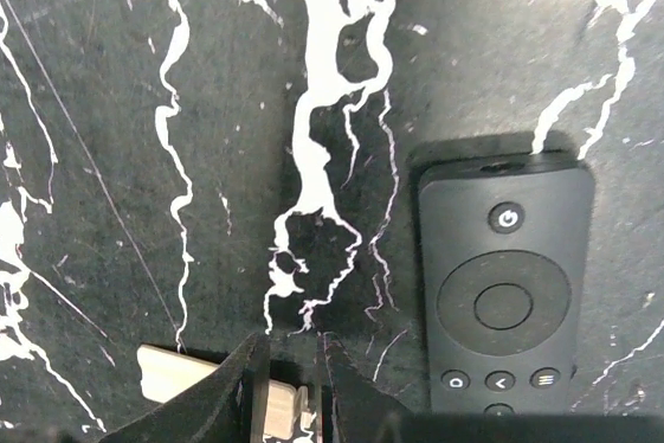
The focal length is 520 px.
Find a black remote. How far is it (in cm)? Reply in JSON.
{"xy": [504, 205], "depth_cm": 11.4}
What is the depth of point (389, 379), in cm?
16.5
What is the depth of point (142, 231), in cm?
14.8
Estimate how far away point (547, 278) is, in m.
0.124
